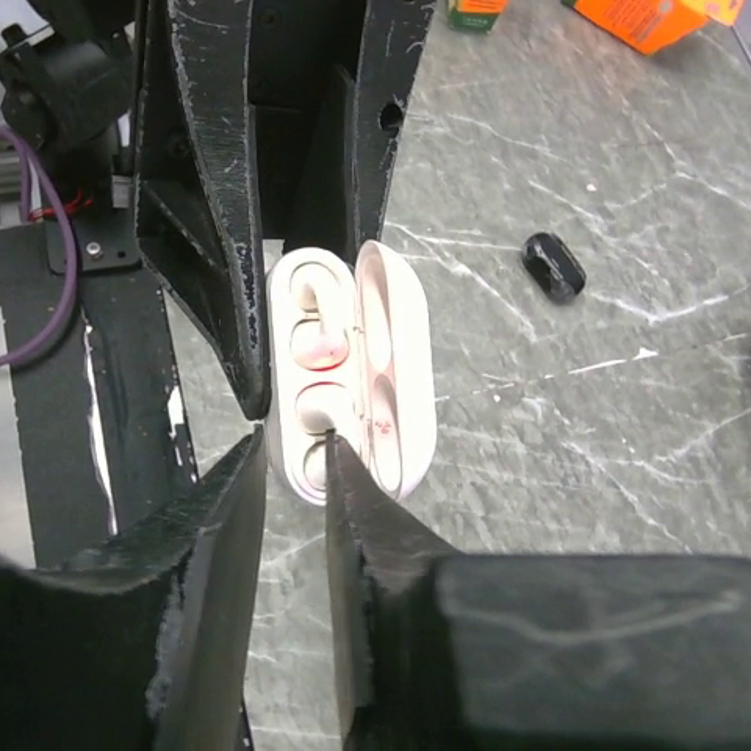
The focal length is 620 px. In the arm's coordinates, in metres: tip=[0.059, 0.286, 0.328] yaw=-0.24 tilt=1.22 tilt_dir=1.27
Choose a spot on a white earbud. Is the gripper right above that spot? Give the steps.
White earbud: pixel (319, 343)
Going straight down, the gripper lands at: (289, 455)
Gap right in the image ≈ 0.007 m
Gap up in the image ≈ 0.027 m
Image right, in the arm's axes = (cos(yaw), sin(yaw)) = (cos(-0.24), sin(-0.24)) = (0.971, -0.238)
Image up, in the arm's axes = (-sin(yaw), cos(yaw)) = (0.238, 0.971)
Move = gap right · image right + gap up · image up = 0.007 · (0.971, -0.238) + 0.027 · (0.238, 0.971) = (0.013, 0.025) m
Target = tip + move = (0.059, 0.286) + (0.013, 0.025) = (0.072, 0.311) m
Length of the move = √(0.013² + 0.025²) = 0.028 m
Lined up (within 0.02 m)? 0.028 ≥ 0.02, so no
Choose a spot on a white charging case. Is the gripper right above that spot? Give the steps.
White charging case: pixel (385, 371)
Going straight down, the gripper lands at: (289, 455)
Gap right in the image ≈ 0.022 m
Gap up in the image ≈ 0.019 m
Image right, in the arm's axes = (cos(yaw), sin(yaw)) = (cos(-0.24), sin(-0.24)) = (0.971, -0.238)
Image up, in the arm's axes = (-sin(yaw), cos(yaw)) = (0.238, 0.971)
Move = gap right · image right + gap up · image up = 0.022 · (0.971, -0.238) + 0.019 · (0.238, 0.971) = (0.026, 0.013) m
Target = tip + move = (0.059, 0.286) + (0.026, 0.013) = (0.085, 0.299) m
Length of the move = √(0.026² + 0.013²) = 0.029 m
Lined up (within 0.02 m)? 0.029 ≥ 0.02, so no
